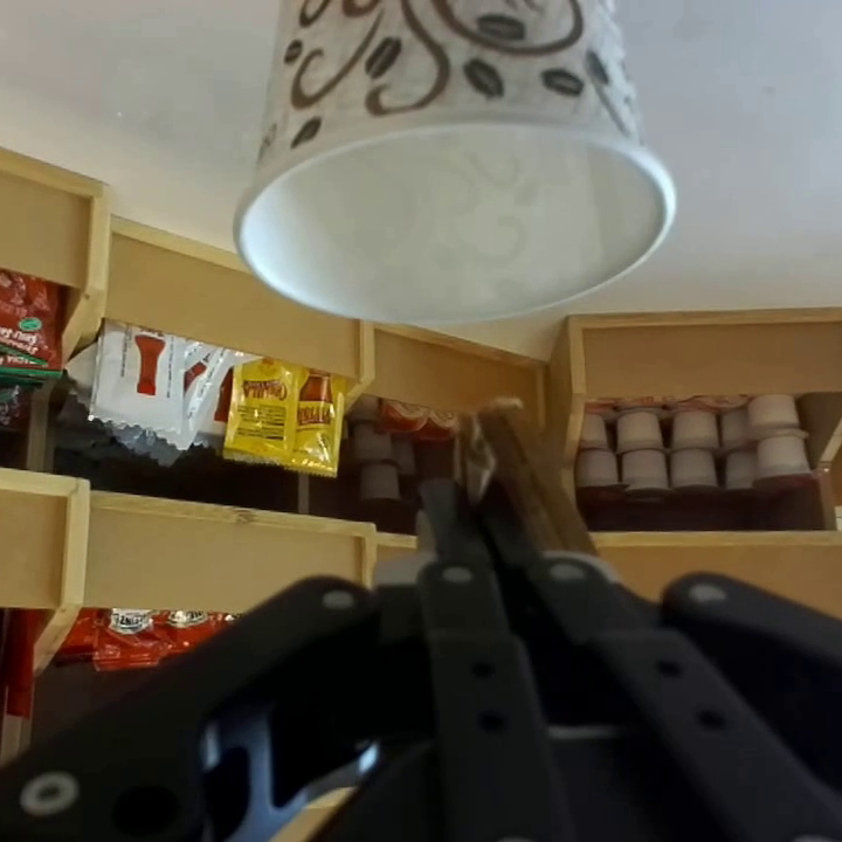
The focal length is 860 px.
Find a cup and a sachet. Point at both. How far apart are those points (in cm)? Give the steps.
Cup: at (454, 223), depth ≈ 21.2 cm
Sachet: at (526, 467), depth ≈ 15.8 cm
Gap in the image plane ≈ 5.8 cm
Depth gap = 21.2 − 15.8 = 5.4 cm
Total distance = √(gap in the image plane² + depth gap²) = √(5.8² + 5.4²) = 7.9 cm
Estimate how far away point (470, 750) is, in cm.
8.3
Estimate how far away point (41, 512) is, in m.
0.328
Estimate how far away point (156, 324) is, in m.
0.399
